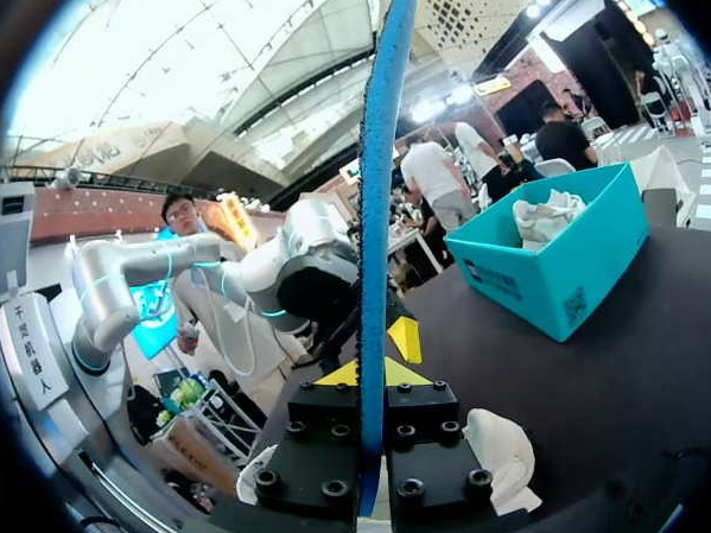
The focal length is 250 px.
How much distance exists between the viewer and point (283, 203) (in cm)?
735.9

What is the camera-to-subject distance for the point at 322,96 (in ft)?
17.465

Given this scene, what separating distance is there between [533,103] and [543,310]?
6.452 m

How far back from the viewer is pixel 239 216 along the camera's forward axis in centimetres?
483.0

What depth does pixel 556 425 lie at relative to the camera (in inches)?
5.96

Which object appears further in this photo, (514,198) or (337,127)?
(337,127)

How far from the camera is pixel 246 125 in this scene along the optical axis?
482.6cm

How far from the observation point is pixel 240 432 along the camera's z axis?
1.599 m

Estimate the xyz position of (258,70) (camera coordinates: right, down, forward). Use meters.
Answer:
(-2.157, -4.105, 3.778)

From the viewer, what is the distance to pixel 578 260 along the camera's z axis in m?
0.216

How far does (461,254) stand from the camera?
0.500 m

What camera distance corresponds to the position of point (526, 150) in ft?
6.847

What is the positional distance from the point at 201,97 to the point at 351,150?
15.054ft

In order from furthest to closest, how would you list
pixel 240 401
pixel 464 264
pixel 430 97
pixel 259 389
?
pixel 430 97
pixel 240 401
pixel 259 389
pixel 464 264

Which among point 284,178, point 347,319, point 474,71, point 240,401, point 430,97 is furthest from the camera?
point 284,178

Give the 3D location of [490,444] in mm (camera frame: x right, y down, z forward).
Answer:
(86, 118, 115)

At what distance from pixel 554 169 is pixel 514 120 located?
15.492ft

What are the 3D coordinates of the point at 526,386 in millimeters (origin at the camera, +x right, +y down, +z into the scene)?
(207, 149, 229)

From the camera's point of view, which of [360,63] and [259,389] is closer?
[259,389]

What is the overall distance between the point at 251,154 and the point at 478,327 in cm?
683.4

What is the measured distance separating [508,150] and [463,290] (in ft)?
16.709

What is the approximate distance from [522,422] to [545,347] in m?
0.120

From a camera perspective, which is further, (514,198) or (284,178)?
(284,178)
